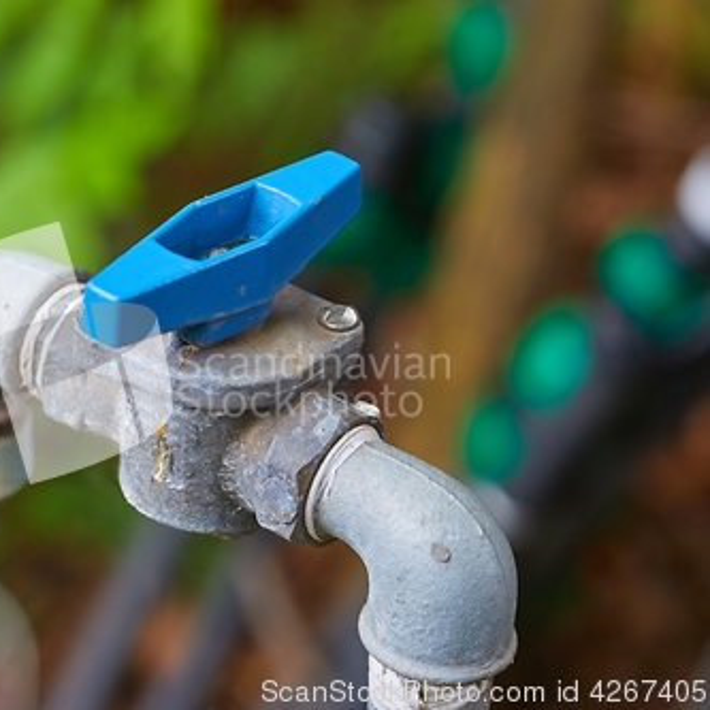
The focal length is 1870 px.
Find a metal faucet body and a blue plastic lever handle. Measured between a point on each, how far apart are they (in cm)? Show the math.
Metal faucet body: at (207, 423), depth ≈ 45.7 cm
Blue plastic lever handle: at (222, 256), depth ≈ 43.6 cm
Difference in the image plane ≈ 4.0 cm
Depth difference = 45.7 - 43.6 = 2.1 cm
Distance = √(difference in the image plane² + depth difference²) = √(4.0² + 2.1²) = 4.5 cm
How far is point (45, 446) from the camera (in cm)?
53.6
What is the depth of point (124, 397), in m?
0.467
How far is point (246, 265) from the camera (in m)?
0.441
